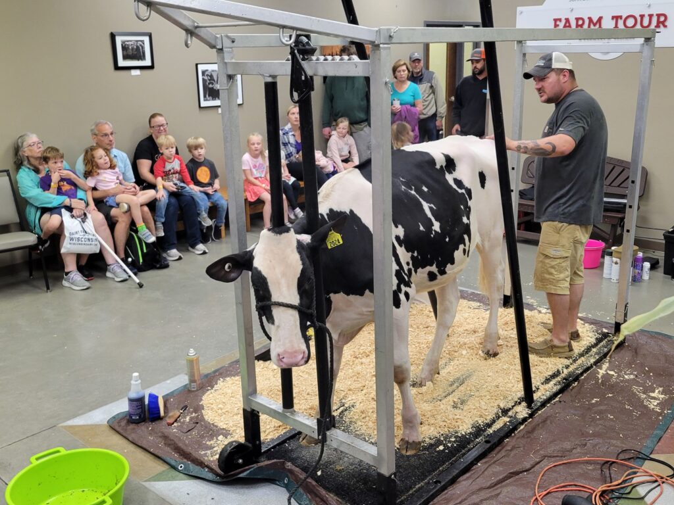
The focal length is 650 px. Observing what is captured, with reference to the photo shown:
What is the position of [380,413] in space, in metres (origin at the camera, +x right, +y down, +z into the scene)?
(0.18, 0.69, 2.79)

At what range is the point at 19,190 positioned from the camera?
633 centimetres

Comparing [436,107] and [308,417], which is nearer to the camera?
[308,417]

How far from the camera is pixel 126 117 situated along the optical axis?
744cm

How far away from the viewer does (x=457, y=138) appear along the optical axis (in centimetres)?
414

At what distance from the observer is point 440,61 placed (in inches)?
514

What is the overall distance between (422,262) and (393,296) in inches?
17.5

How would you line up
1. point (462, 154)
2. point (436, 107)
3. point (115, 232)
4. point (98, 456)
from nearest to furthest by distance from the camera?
point (98, 456)
point (462, 154)
point (115, 232)
point (436, 107)

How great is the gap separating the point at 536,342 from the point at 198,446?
2.43 metres

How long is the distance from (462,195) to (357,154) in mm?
4954

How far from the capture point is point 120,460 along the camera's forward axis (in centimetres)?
302

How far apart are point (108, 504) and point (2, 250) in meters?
3.95

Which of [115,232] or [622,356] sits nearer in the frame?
[622,356]

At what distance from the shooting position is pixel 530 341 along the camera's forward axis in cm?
464

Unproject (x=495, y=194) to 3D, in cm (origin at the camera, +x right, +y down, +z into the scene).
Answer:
(100, -36, 412)

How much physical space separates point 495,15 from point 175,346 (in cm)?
567

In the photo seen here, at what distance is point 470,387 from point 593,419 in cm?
73

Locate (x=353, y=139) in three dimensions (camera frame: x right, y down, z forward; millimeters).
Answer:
(214, -1506, 8680)

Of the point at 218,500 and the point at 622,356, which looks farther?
the point at 622,356

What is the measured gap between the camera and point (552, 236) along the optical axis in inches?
171

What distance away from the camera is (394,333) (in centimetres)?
318

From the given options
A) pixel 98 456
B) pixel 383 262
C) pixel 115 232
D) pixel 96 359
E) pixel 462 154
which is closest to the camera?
pixel 383 262

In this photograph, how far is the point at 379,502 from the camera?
290 centimetres
